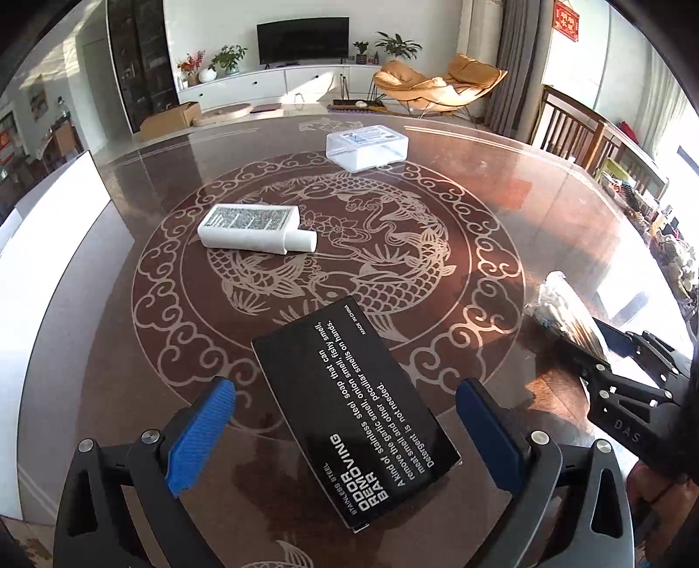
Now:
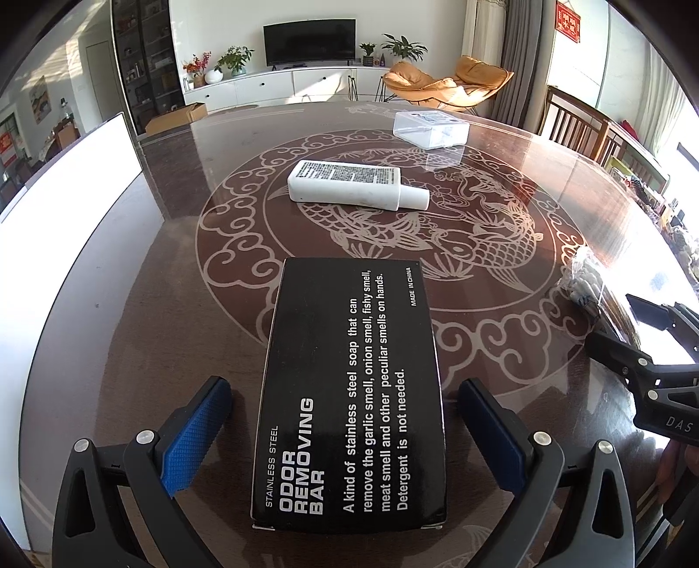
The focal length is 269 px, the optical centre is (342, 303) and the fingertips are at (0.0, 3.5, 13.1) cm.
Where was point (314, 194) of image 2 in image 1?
[216, 241]
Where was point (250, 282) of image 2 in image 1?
[160, 325]
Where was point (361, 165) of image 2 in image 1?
[266, 206]
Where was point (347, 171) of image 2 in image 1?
[248, 215]
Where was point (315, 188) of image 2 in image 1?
[217, 236]
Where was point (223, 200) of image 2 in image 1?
[158, 243]
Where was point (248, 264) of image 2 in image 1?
[161, 309]
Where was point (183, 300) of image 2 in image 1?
[119, 337]
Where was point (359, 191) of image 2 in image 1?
[250, 239]
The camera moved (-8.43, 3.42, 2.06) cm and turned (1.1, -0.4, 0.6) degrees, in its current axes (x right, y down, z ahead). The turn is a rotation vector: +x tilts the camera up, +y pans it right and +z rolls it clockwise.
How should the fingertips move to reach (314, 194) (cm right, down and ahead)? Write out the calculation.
In image 1: (216, 241)
Lens distortion: too large to triangulate
Estimated depth ≈ 18.7 cm
Right of the camera ≈ -2.1 cm
Down from the camera ≈ -8.1 cm
Offset = (right, down, depth) - fingertips = (-2.1, -8.1, 18.7) - (0.0, 3.5, 13.1) = (-2.1, -11.6, 5.6) cm
Is that point where the fingertips would close? no
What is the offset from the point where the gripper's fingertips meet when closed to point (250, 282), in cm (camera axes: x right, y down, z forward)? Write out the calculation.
In image 1: (160, 325)
Lens distortion: too large to triangulate
Estimated depth ≈ 15.1 cm
Right of the camera ≈ -5.4 cm
Down from the camera ≈ -1.2 cm
Offset = (right, down, depth) - fingertips = (-5.4, -1.2, 15.1) - (0.0, 3.5, 13.1) = (-5.4, -4.7, 2.0) cm
Is that point where the fingertips would close? no
